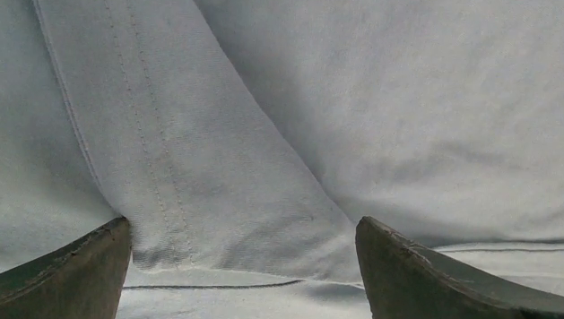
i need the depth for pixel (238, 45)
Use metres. Approx. 0.144 m
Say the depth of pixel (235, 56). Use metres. Approx. 0.145 m
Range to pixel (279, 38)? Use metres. Approx. 0.149 m
